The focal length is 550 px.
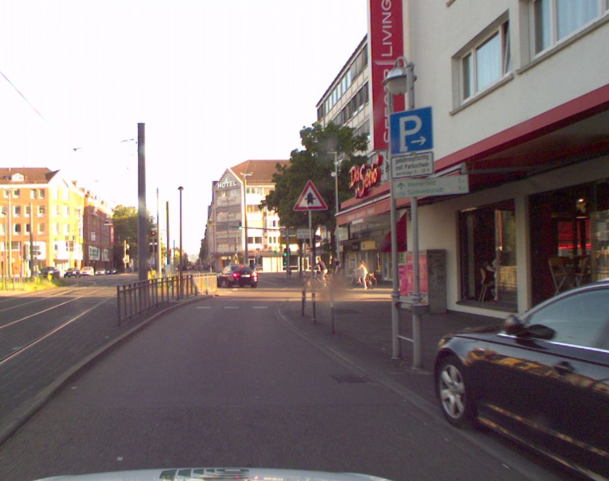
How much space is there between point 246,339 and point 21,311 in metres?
9.06

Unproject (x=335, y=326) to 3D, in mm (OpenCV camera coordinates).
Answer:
(587, 2017, 13338)

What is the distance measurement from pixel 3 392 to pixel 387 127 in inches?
243

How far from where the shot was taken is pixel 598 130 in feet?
30.4

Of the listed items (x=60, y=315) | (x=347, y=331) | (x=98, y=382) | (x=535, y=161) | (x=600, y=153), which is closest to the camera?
(x=98, y=382)

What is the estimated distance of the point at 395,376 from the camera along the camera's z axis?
746 cm

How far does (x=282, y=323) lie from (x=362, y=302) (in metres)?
7.20

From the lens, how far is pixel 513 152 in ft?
35.2

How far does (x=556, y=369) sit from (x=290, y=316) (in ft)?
39.3

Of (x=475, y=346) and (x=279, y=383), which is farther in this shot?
(x=279, y=383)

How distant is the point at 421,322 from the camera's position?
1383 centimetres

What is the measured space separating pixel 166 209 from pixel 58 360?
35425 mm

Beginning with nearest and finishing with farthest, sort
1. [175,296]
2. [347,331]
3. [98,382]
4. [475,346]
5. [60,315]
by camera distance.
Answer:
[475,346]
[98,382]
[347,331]
[60,315]
[175,296]

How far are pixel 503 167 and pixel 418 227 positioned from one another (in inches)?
319

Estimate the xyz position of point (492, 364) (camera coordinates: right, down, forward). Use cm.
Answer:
(141, 98, 467)

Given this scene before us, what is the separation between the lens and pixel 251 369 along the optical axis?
7.95 metres

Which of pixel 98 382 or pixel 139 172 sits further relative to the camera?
pixel 139 172

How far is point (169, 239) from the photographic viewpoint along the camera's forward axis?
4213 centimetres

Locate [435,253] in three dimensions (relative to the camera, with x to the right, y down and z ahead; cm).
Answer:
(329, 37, 1572)

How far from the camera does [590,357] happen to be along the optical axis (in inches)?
144

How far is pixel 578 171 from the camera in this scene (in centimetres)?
1072

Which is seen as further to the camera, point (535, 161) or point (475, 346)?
point (535, 161)

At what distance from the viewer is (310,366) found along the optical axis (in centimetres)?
825
